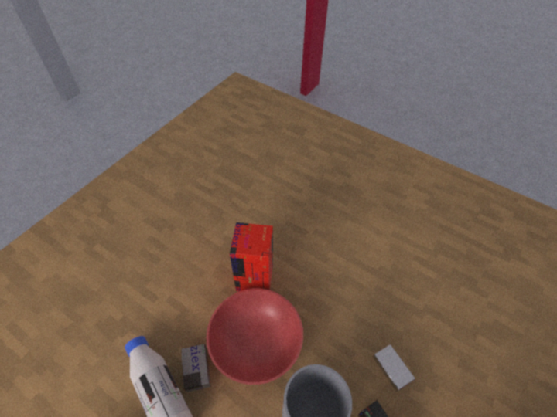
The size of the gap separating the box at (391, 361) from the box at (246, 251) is 7.3 inches.
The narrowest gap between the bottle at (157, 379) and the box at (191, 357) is 0.2 inches.
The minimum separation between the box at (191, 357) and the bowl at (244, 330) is 0.5 inches.
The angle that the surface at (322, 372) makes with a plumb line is 0 deg.
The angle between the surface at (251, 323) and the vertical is 86 deg.
